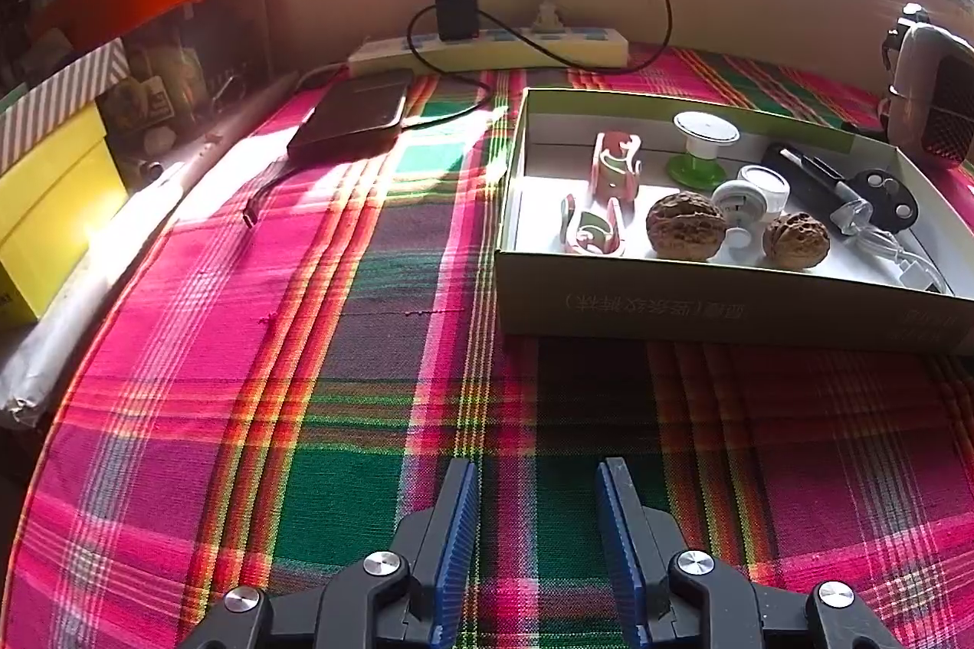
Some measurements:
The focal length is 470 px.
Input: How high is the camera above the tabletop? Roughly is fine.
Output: About 5in.
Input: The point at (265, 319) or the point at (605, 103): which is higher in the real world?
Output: The point at (605, 103).
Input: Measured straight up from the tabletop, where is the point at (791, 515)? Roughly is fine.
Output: About 0in.
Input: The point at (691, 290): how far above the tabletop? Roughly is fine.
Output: About 1in.
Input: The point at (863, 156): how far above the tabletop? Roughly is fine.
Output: About 1in.
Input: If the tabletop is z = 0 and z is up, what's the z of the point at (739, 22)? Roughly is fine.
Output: About 2in.
